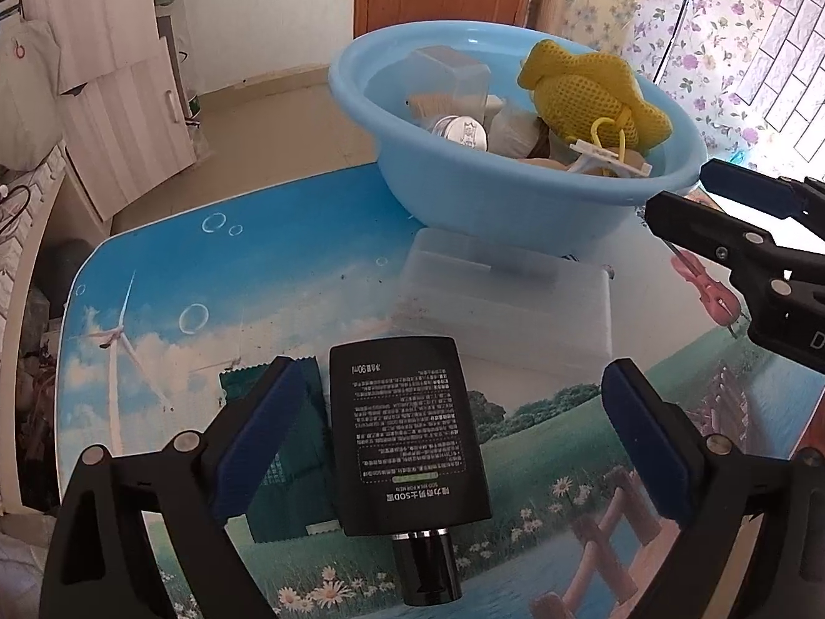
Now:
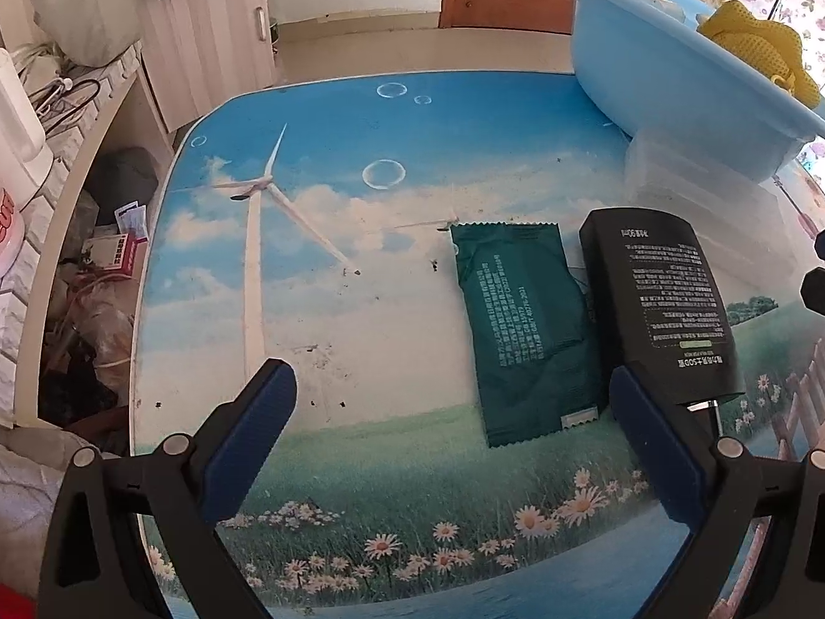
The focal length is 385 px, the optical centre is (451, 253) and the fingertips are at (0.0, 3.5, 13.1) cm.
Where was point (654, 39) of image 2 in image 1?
[404, 151]
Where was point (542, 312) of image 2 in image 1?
[285, 443]
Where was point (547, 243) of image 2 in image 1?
[301, 378]
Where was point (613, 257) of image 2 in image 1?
[338, 397]
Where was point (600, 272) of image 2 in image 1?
[332, 408]
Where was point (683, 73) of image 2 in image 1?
[439, 172]
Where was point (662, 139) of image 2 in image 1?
[437, 243]
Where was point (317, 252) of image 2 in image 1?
[148, 394]
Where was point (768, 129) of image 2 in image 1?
[566, 205]
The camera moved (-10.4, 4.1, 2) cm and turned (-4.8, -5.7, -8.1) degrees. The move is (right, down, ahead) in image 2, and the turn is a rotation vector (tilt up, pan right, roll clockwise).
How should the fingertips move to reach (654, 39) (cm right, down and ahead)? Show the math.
In image 1: (404, 151)
Lens distortion: too large to triangulate
Depth ≈ 15.7 cm
Right of the camera ≈ 10.5 cm
Down from the camera ≈ -11.2 cm
Offset = (right, down, depth) − fingertips = (10.5, -11.2, 15.7) − (0.0, 3.5, 13.1) = (10.5, -14.7, 2.6) cm
If I closed now, would that point be between the fingertips? no
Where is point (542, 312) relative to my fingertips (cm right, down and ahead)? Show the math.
In image 1: (285, 443)
Lens distortion: too large to triangulate
Depth ≈ 13.9 cm
Right of the camera = (x − centre x) × depth / focal length = (542 − 451) × 13.9 / 385 = 3.3 cm
Down from the camera = (y − centre y) × depth / focal length = (312 − 253) × 13.9 / 385 = 2.1 cm
Offset = (right, down, depth) − fingertips = (3.3, 2.1, 13.9) − (0.0, 3.5, 13.1) = (3.3, -1.4, 0.8) cm
If I closed now, would that point be between the fingertips? maybe
